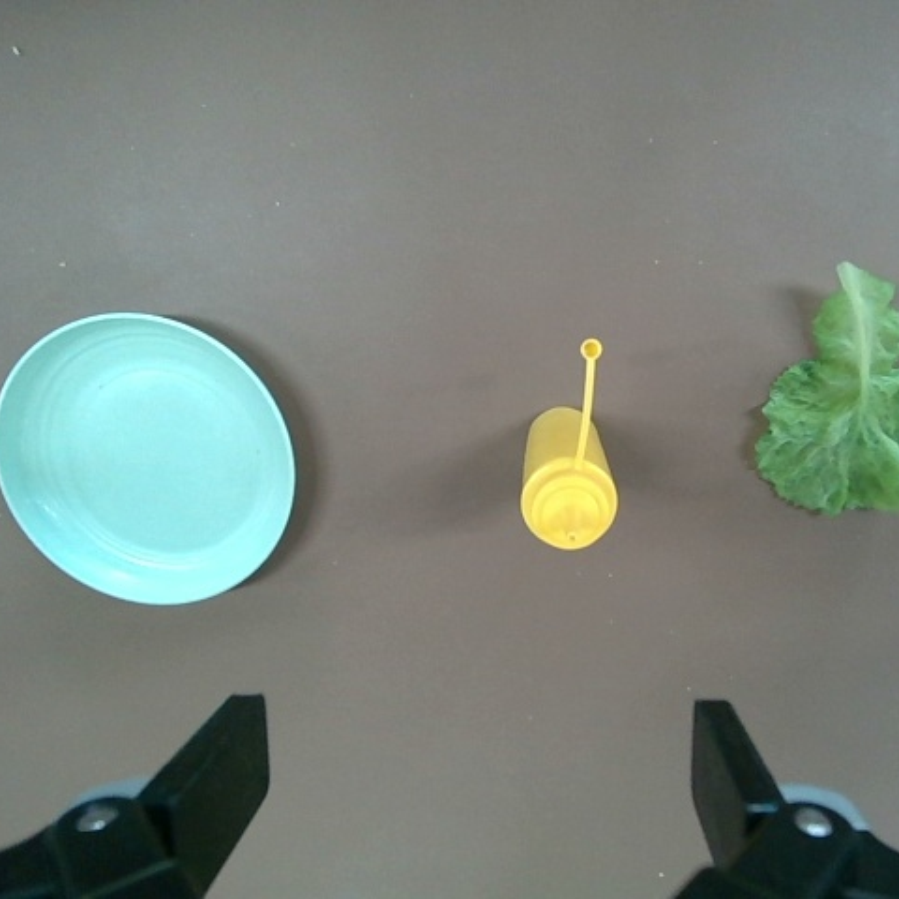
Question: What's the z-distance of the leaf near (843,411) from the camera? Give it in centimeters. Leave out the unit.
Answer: 46.8

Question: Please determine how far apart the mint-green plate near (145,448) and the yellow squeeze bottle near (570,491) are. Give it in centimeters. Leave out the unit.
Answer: 31.9

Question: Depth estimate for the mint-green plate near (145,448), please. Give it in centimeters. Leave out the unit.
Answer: 49.1

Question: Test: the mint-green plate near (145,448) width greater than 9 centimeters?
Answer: Yes

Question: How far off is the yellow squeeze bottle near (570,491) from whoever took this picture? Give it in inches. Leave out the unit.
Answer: 13.6

